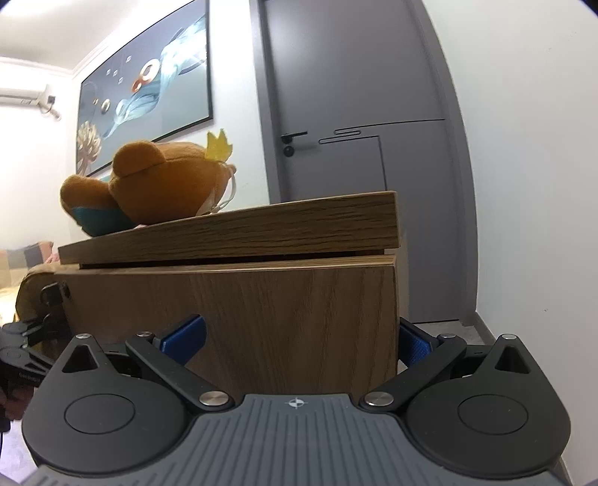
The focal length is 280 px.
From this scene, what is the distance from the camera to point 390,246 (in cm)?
12.4

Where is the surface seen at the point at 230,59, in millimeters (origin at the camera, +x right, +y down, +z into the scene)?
(-363, -1050, 1248)

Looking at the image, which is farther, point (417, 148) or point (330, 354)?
point (417, 148)

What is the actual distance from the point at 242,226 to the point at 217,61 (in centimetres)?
158.6

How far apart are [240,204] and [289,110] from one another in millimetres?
534

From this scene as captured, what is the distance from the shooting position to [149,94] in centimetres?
141.2

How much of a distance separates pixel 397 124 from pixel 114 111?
1862mm

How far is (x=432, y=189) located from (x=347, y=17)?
1007mm

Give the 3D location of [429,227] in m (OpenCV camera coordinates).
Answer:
(0.606, -0.107, 1.174)

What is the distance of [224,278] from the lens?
14.2cm

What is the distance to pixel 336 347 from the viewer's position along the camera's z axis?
13.0cm

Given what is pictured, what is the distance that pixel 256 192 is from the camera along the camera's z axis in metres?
1.34

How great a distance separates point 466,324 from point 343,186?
88.8cm

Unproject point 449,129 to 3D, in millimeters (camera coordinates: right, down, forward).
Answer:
(684, -546, 1040)

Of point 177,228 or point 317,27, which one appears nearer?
point 177,228

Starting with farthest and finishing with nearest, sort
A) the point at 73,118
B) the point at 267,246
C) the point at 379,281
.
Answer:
the point at 73,118 → the point at 267,246 → the point at 379,281

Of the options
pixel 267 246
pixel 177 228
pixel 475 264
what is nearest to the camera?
pixel 267 246

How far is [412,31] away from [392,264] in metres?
1.51

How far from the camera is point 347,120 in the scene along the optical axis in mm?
1197

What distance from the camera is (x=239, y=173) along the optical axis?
1348 mm

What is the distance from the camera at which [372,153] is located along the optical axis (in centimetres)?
119.2

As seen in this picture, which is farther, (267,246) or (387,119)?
(387,119)

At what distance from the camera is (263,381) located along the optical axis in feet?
0.47
